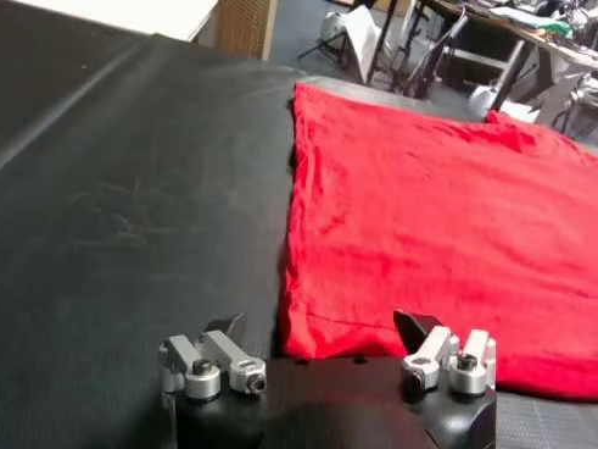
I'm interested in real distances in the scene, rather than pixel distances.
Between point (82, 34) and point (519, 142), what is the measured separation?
2.002 feet

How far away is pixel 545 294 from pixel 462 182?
15.5cm

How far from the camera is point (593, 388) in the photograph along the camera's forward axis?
0.804ft

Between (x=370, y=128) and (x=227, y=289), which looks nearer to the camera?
(x=227, y=289)

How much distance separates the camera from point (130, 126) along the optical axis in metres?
0.382

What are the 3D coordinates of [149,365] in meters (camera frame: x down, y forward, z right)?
(0.072, 0.204, -0.076)

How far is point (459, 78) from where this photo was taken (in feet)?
11.903

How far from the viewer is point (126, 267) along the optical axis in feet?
0.821

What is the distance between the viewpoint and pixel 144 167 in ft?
1.101

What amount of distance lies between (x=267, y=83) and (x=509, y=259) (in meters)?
0.362

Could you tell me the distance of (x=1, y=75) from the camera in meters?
0.410

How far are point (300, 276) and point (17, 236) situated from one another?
18.0 centimetres

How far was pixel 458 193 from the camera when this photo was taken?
1.322 feet

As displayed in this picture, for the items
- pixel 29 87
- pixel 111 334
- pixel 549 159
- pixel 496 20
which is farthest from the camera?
pixel 496 20

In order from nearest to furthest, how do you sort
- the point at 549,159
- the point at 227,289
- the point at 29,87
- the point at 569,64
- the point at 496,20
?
the point at 227,289 < the point at 29,87 < the point at 549,159 < the point at 569,64 < the point at 496,20

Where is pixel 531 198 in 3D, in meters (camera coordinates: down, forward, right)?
(-0.028, 0.429, 0.254)

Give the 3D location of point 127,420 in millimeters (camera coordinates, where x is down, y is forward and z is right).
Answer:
(89, 181, -78)

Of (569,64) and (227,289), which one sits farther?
(569,64)

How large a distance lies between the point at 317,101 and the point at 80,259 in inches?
13.41

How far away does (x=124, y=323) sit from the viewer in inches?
8.67

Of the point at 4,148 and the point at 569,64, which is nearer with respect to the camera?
the point at 4,148

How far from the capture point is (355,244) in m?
0.306

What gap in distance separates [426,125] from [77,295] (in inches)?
17.47
